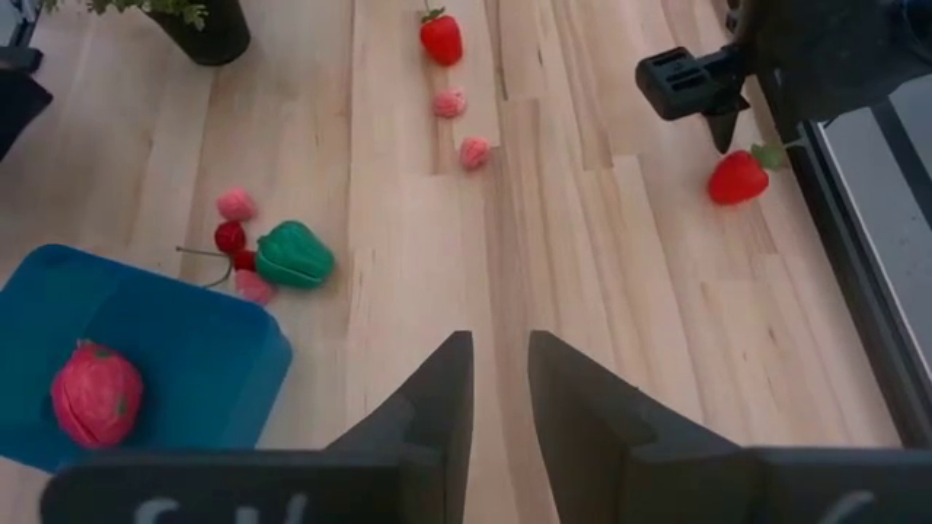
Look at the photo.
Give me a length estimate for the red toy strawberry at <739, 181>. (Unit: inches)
2.5
